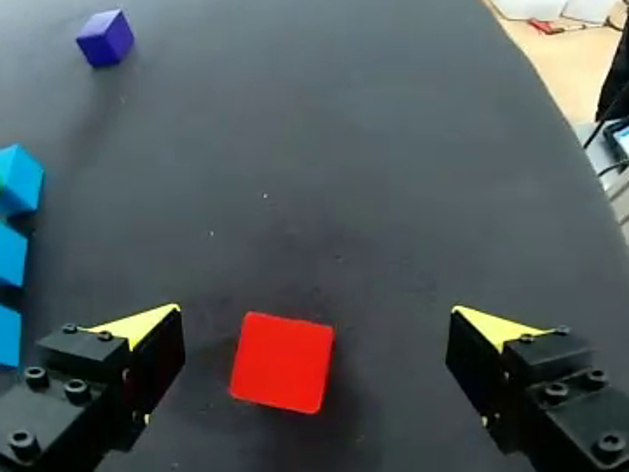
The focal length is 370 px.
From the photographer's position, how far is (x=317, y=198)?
17.5cm

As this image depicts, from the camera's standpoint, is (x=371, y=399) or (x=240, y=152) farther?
(x=240, y=152)

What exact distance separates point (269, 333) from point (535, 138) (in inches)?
7.07

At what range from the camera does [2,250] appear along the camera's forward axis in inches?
5.71

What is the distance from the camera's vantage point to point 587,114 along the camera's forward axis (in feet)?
3.732

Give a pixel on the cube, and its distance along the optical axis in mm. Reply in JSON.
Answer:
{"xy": [282, 362], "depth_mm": 116}

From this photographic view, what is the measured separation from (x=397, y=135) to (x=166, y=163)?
0.126 m

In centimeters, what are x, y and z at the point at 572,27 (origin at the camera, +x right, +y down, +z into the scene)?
(137.7, -102.9, 134.7)

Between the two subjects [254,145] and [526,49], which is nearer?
[254,145]

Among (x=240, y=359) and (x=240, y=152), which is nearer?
(x=240, y=359)

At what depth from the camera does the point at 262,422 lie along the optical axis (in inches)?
5.41

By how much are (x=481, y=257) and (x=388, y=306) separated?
0.050 m

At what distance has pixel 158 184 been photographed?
0.183m

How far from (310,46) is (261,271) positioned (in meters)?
0.152

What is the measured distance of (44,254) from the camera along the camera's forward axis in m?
0.169

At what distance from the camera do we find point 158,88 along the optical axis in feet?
0.695

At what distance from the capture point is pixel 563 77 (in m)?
1.214

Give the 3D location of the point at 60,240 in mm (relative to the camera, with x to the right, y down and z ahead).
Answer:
(-142, 8, 172)
